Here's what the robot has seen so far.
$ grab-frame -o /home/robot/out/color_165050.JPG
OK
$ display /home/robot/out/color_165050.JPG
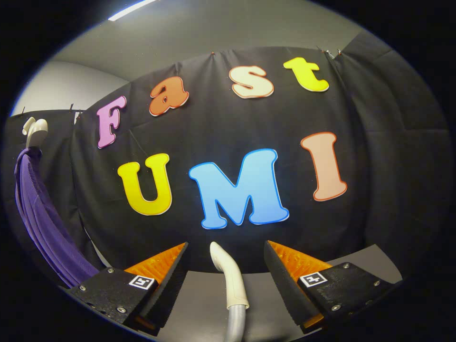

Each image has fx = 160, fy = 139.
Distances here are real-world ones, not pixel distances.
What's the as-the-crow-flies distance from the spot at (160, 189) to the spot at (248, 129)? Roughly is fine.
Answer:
The distance is about 0.47 metres.
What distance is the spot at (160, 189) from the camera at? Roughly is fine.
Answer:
About 0.64 metres from the camera.
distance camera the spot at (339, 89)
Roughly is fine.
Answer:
Estimated at 0.46 metres.
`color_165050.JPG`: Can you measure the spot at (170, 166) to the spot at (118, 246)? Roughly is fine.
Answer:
They're about 0.60 metres apart.
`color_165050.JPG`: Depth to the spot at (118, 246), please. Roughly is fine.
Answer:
Depth: 0.59 metres.
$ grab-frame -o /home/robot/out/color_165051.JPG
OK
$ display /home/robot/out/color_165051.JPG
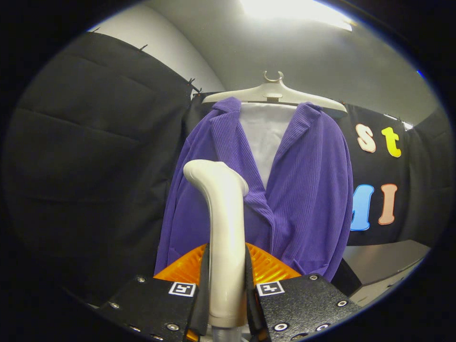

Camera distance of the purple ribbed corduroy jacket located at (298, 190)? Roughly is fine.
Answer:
Somewhere near 0.23 metres.
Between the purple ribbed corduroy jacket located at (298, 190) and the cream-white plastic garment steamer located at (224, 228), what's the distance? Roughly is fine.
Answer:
Estimated: 0.17 metres.
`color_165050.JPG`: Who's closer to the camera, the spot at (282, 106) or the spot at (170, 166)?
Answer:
The spot at (282, 106) is closer.
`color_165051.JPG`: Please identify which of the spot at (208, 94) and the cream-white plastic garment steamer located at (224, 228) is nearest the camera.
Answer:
The cream-white plastic garment steamer located at (224, 228), I think.
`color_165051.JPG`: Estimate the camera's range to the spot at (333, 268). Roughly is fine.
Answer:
0.19 metres from the camera.
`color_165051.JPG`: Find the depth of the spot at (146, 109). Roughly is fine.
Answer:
0.72 metres from the camera.
